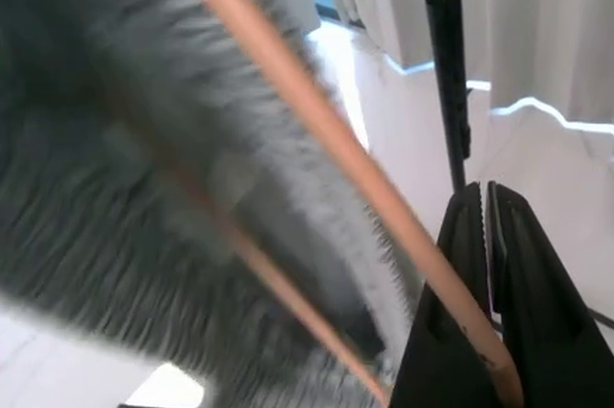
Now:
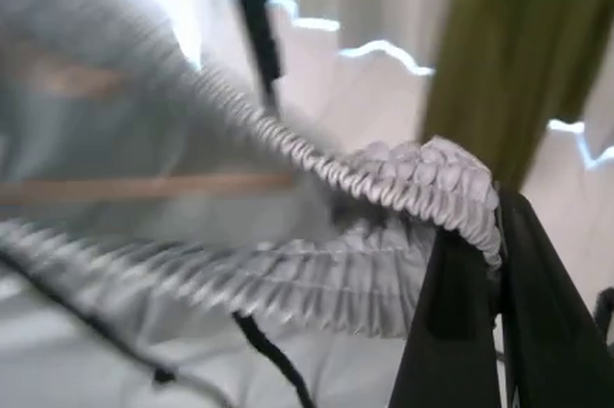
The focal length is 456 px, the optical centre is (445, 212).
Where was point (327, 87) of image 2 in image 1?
[482, 146]
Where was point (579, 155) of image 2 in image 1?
out of view
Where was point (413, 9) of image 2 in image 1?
[567, 66]
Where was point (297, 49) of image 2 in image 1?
hidden
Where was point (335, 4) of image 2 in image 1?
[490, 68]
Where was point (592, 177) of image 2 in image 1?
out of view
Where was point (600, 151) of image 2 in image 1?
out of view
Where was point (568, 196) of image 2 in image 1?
out of view
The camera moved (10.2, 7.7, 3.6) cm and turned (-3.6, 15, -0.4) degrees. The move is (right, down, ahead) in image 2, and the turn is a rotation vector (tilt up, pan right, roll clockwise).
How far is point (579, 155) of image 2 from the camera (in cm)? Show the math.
Same point in image 1: out of view, so can't triangulate
Depth ≈ 134.8 cm
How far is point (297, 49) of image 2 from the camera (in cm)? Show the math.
Same point in image 1: hidden, so can't triangulate
Depth ≈ 143.9 cm
